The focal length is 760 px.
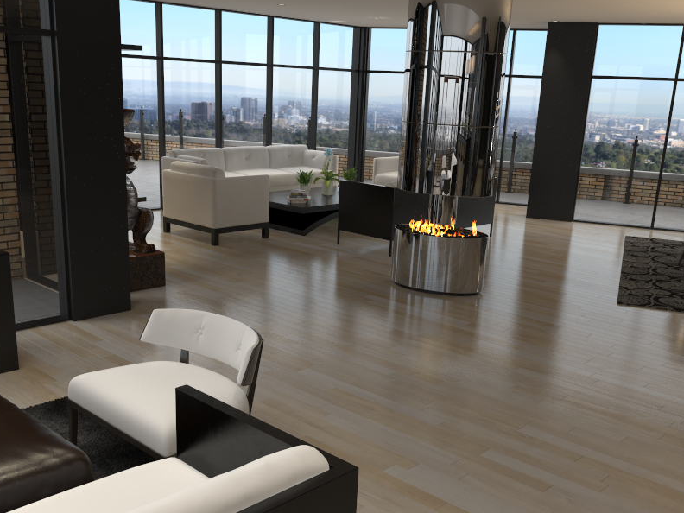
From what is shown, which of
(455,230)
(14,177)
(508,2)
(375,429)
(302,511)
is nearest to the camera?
(302,511)

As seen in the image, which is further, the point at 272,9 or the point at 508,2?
the point at 272,9

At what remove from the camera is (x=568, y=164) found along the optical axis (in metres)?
11.1

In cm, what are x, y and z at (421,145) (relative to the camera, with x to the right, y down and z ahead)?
(69, -95, 671)

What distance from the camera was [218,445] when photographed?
8.05 ft

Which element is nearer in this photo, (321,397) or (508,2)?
(321,397)

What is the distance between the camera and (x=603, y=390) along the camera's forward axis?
4757 mm

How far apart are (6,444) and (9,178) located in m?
3.01

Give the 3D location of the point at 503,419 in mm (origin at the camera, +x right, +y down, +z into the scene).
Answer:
(911, 920, 4261)

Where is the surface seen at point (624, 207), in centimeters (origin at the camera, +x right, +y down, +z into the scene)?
(406, -69, 1108)

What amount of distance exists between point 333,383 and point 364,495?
1.35 metres

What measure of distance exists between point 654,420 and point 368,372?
1722 mm

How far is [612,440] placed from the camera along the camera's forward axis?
406cm

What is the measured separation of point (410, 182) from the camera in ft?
22.4

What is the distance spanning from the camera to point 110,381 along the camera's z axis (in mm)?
3394

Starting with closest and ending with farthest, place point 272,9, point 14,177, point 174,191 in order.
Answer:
1. point 14,177
2. point 174,191
3. point 272,9

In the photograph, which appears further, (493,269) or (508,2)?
(493,269)

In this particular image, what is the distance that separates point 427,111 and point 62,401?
12.8 ft

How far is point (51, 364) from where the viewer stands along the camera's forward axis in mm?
4786

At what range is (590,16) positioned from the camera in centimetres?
999

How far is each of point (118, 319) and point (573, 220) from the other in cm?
761

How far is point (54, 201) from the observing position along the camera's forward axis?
5504mm

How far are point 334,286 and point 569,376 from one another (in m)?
2.63
